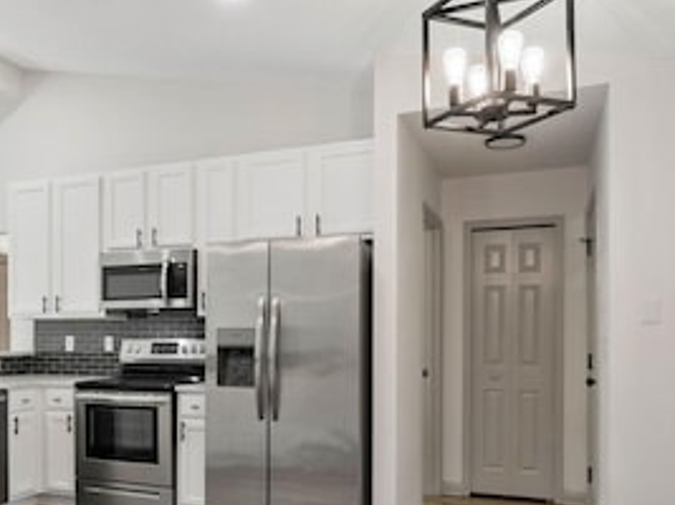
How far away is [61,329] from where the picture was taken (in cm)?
537

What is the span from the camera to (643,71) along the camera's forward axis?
12.5 ft

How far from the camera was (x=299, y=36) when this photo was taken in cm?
402

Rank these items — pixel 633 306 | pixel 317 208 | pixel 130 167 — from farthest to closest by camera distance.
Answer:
pixel 130 167, pixel 317 208, pixel 633 306

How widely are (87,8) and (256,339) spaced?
6.68 feet

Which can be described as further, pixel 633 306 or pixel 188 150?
pixel 188 150

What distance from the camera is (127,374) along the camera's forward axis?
16.2ft

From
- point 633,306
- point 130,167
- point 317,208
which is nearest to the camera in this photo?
point 633,306

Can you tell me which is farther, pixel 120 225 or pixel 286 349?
pixel 120 225

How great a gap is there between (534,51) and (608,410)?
6.91ft

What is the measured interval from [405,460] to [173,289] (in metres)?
1.86

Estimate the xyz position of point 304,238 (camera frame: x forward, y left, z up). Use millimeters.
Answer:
(4119, 213, 64)

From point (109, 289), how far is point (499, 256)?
117 inches

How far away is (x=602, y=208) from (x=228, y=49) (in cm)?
224

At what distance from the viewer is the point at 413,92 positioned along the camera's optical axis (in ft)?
13.5

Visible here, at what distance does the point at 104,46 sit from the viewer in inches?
178

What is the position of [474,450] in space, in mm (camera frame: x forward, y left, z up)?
(5651, -1030, -1570)

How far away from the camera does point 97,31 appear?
424 cm

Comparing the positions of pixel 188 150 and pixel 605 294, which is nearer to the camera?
pixel 605 294

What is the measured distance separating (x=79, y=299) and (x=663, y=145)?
3.68 metres

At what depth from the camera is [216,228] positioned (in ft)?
15.3

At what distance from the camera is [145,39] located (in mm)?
4276

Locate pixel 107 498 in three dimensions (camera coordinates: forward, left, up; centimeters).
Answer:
(440, 154, -164)
